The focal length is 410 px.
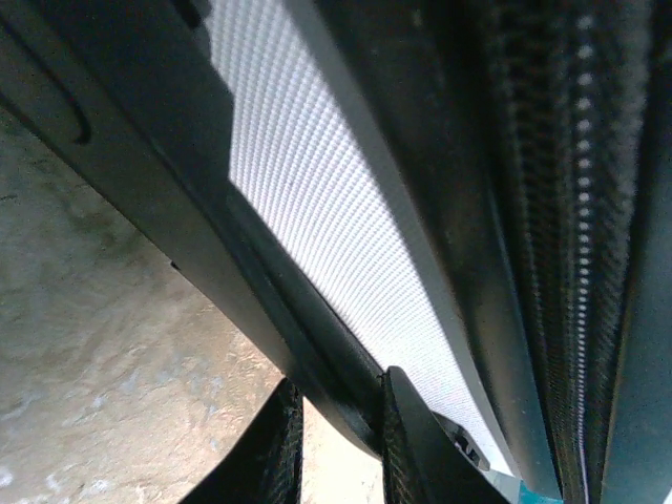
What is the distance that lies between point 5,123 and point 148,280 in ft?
0.16

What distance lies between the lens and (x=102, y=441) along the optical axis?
106 millimetres

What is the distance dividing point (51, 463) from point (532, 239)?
0.12 metres

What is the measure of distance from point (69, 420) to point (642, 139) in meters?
0.13

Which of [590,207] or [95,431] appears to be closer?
[590,207]

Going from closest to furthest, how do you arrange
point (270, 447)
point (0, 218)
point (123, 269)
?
point (270, 447), point (0, 218), point (123, 269)

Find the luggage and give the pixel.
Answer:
(316, 210)

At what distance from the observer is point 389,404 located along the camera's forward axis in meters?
0.08

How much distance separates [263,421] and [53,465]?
6.6cm

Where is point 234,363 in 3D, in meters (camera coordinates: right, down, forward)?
(-0.036, 0.039, 0.144)

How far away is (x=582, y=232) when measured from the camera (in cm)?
7.0

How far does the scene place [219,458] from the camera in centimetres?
13.9

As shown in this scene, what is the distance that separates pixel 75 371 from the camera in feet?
0.33

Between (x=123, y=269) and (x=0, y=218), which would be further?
(x=123, y=269)

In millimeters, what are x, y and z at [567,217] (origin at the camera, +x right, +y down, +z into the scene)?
(39, -6, 70)

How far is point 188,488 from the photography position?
0.13 m

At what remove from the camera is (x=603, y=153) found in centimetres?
6.0

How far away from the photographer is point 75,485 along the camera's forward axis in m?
0.10
